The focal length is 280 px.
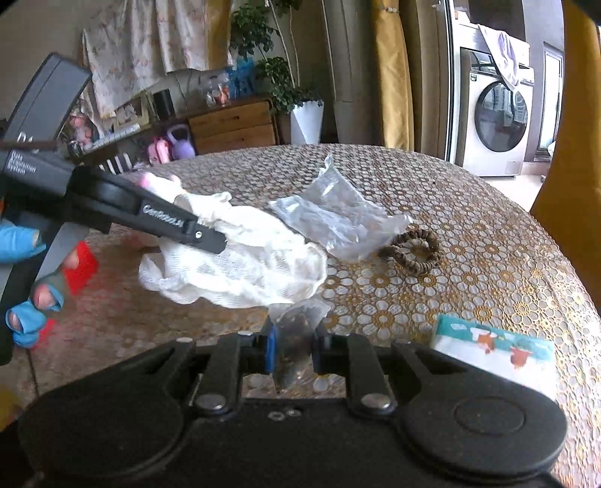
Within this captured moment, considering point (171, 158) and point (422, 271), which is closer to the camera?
point (422, 271)

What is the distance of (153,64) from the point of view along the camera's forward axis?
4.554 ft

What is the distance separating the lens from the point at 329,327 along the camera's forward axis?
0.771 feet

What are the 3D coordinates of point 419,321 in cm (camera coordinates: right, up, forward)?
(10.8, -5.7, 22.4)

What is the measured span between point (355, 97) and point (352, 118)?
0.147 m

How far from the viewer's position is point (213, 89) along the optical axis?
1509 millimetres

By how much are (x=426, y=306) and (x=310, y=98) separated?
5.352ft

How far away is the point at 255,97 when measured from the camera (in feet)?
5.220

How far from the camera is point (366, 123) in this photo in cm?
152.8

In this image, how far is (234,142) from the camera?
1631 millimetres

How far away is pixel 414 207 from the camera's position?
365mm

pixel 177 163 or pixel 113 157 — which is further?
pixel 113 157

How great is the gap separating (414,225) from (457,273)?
9.6 cm

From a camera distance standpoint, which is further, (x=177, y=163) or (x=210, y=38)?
(x=210, y=38)

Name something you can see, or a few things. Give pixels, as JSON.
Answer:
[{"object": "gauze cloth", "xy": [244, 263]}]

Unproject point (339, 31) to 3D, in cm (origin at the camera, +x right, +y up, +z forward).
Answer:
(24.9, 126.6, 118.9)

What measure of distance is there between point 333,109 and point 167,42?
1236mm

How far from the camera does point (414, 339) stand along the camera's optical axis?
0.211 m
